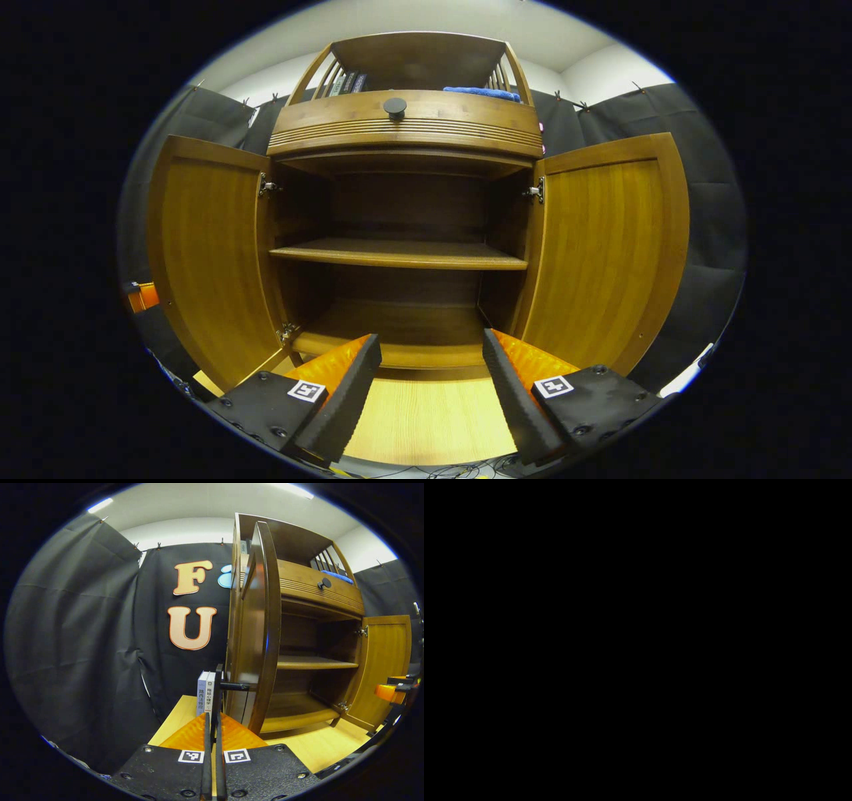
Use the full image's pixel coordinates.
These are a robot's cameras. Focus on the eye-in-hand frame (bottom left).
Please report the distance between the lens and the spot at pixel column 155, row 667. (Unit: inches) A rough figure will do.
About 19 inches.
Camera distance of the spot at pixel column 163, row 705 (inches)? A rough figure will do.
About 19 inches.
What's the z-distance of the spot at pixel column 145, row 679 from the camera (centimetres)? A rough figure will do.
About 48 centimetres.
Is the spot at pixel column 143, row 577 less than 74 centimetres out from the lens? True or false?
True.
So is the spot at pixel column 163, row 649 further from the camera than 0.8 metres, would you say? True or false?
False.
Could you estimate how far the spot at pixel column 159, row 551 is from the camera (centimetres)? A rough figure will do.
About 46 centimetres.
